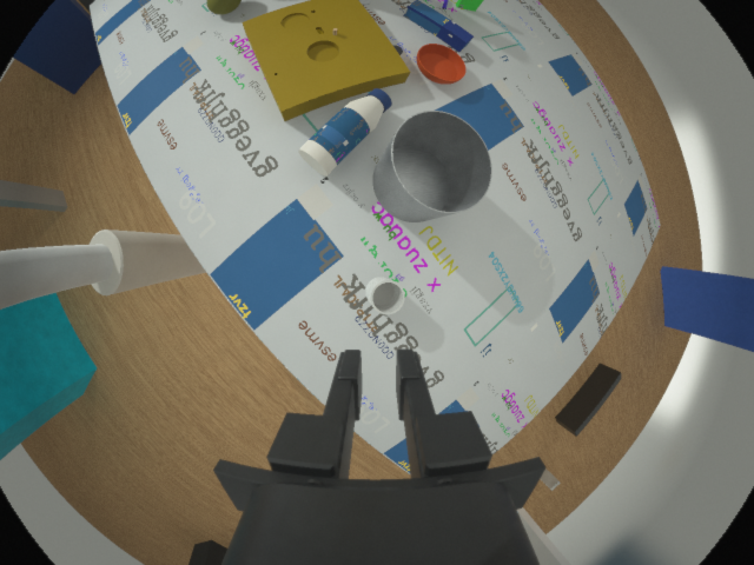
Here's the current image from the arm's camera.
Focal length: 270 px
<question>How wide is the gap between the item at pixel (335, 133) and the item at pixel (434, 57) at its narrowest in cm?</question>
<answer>Approximately 8 centimeters.</answer>
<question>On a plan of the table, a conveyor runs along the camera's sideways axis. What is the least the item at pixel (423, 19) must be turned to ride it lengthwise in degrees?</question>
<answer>Approximately 36 deg.</answer>
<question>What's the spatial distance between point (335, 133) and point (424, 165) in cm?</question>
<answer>Approximately 12 centimeters.</answer>
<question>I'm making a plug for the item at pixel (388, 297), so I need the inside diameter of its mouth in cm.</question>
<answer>Approximately 3 centimeters.</answer>
